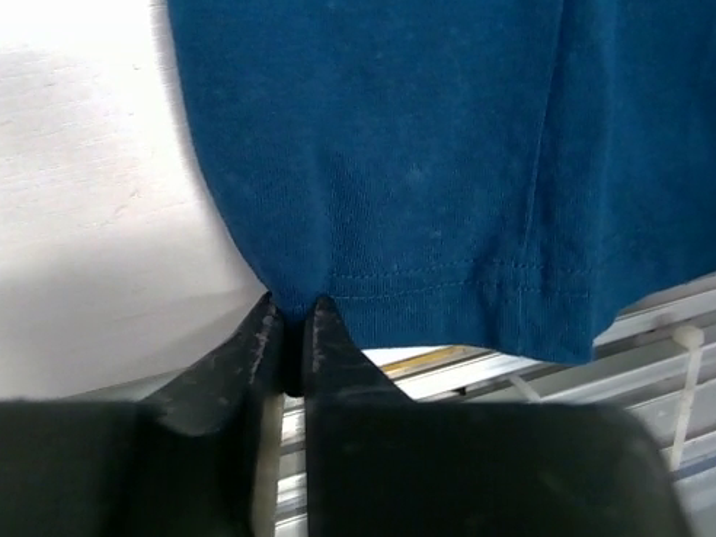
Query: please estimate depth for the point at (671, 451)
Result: 24.0cm.
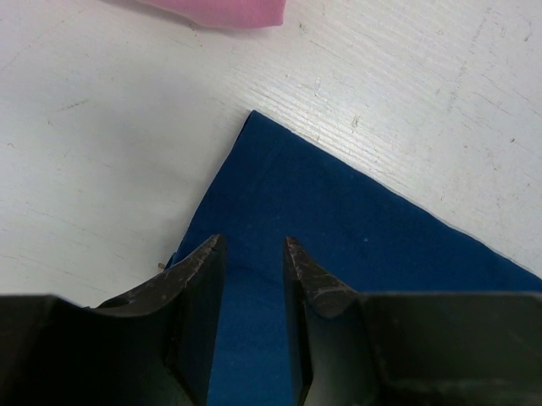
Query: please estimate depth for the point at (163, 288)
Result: 8.6cm.
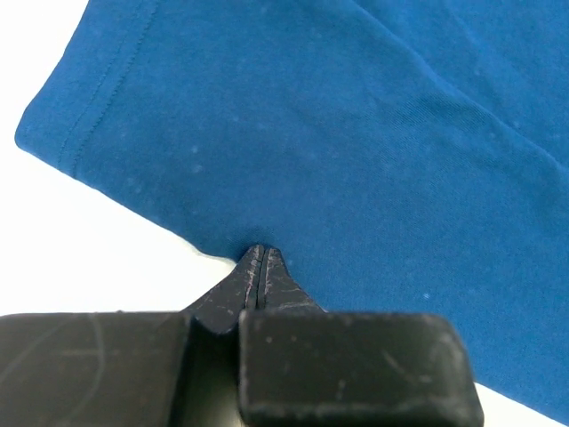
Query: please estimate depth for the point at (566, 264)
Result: 16.4cm.
